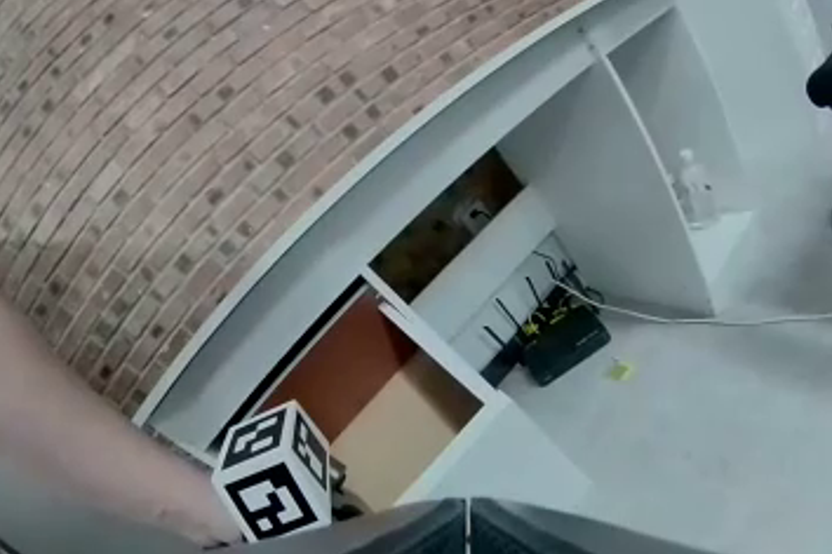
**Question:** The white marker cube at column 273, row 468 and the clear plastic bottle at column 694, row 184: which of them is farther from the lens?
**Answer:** clear plastic bottle

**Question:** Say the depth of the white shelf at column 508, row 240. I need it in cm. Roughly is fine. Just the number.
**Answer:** 98

